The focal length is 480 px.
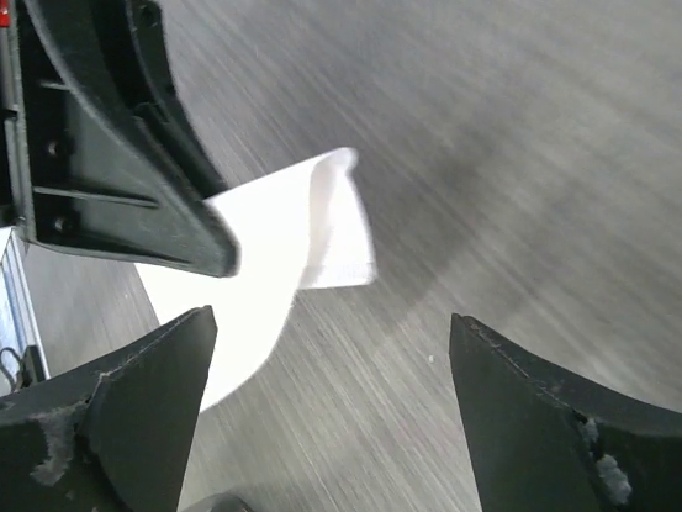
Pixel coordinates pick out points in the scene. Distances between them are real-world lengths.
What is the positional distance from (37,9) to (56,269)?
0.518m

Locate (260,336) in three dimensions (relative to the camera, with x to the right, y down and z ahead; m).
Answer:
(-0.030, 0.030, 0.180)

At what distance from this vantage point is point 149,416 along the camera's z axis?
100mm

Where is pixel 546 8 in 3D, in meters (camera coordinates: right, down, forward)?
(0.084, -0.101, 0.197)

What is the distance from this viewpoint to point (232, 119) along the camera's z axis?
0.347 m

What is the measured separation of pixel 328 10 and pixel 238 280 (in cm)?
19.0

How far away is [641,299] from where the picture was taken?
169 mm

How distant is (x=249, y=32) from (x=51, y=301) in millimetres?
448

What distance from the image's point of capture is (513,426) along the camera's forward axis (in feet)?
0.311

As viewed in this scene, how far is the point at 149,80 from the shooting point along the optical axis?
0.629 ft

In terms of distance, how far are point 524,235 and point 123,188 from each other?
0.518 ft

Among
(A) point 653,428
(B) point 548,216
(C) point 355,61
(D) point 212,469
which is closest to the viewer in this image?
(A) point 653,428

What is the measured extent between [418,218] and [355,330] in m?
0.069

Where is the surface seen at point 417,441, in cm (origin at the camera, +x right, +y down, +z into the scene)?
(3.6, 8.8, 22.8)

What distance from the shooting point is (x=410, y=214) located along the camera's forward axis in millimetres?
238

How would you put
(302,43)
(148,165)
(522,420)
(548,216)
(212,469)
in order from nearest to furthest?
(522,420) → (148,165) → (548,216) → (302,43) → (212,469)

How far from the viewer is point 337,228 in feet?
0.540

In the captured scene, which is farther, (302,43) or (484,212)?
(302,43)

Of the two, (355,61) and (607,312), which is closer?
(607,312)

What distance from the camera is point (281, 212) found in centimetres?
16.3

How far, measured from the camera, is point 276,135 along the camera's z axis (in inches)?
12.28

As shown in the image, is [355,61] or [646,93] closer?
[646,93]

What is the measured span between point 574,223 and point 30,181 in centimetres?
20.3
